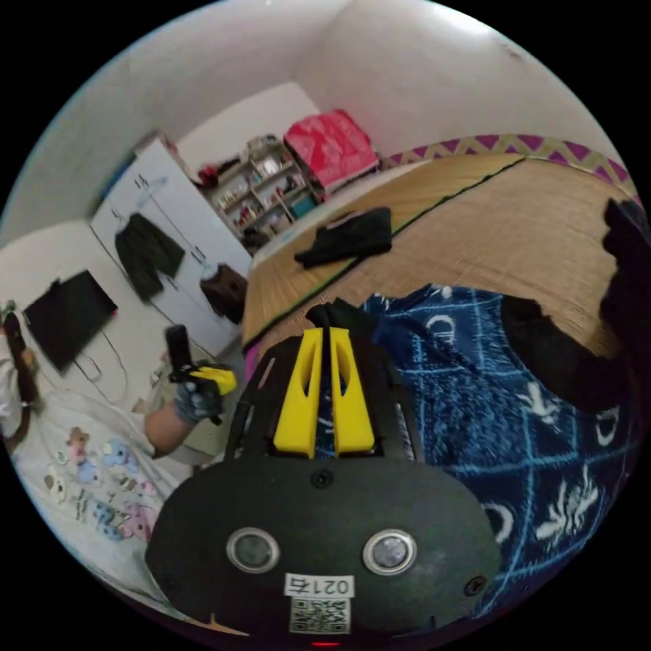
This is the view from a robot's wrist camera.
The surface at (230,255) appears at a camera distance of 186 centimeters.
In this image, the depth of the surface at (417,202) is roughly 58 centimeters.
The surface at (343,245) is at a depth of 54 centimeters.
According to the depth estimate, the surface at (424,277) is 32 centimeters from the camera.
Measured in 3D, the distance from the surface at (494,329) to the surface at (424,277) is 17 centimeters.
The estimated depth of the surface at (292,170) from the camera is 196 centimeters.
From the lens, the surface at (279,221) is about 219 centimeters away.
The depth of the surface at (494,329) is 19 centimeters.
